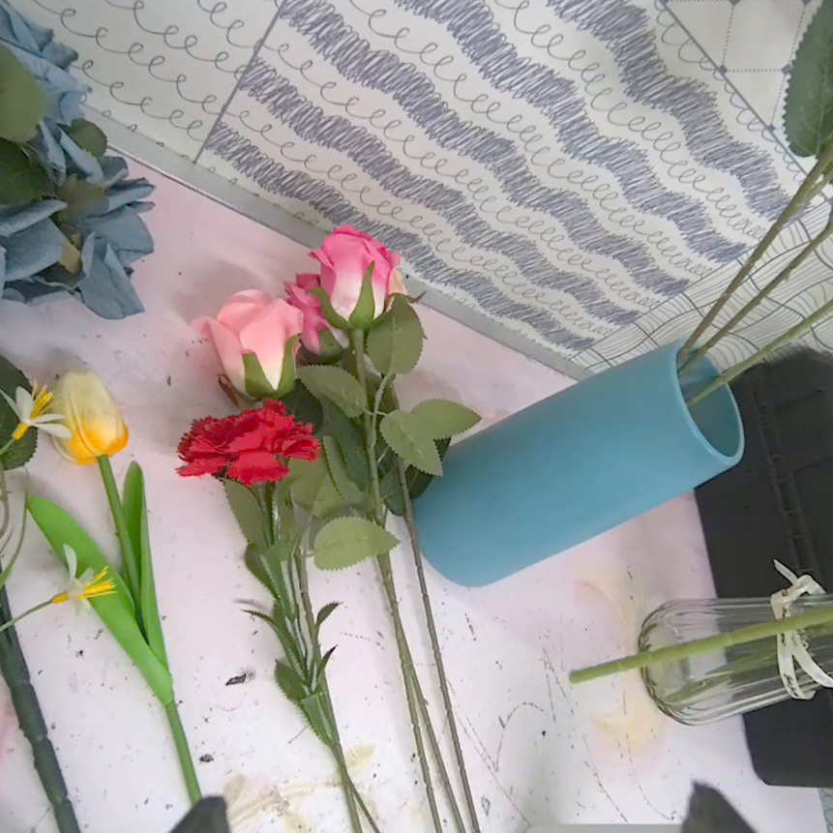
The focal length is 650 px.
Q: In the real world, how wide is the matte blue cylindrical vase at [604, 450]? Roughly is fine. Spell it out.
A: Eight centimetres.
Q: For this image, determine the depth of the red carnation at [243, 446]. Roughly is fine. Spell it out.
A: Thirty-four centimetres.
Q: How long is the matte blue cylindrical vase at [604, 450] from one end to the other? Roughly is fine. Spell it out.
A: Twenty-two centimetres.
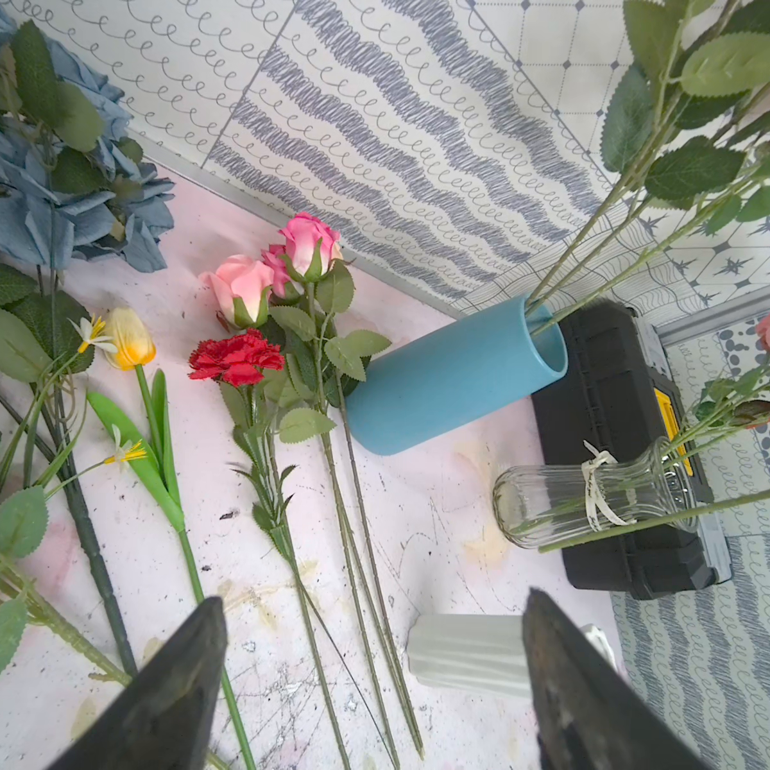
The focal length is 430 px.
Q: For this image, determine the depth of the red carnation at [232, 359]. Roughly is fine. Spell it out.
A: Thirty-three centimetres.
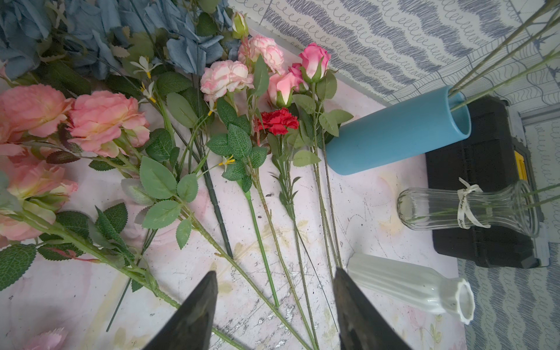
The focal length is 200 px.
Q: For this image, determine the depth of the small white ribbed vase at [411, 282]. Roughly is fine. Spell it out.
A: Thirty centimetres.
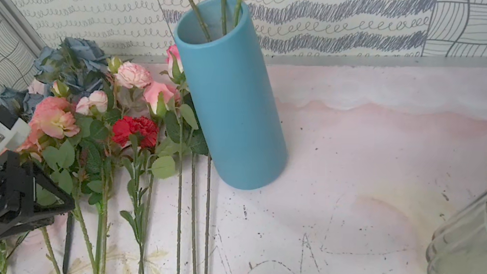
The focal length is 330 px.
Q: For this image, determine the depth of the blue vase at [224, 66]. Roughly is fine. Spell it out.
A: Thirty centimetres.
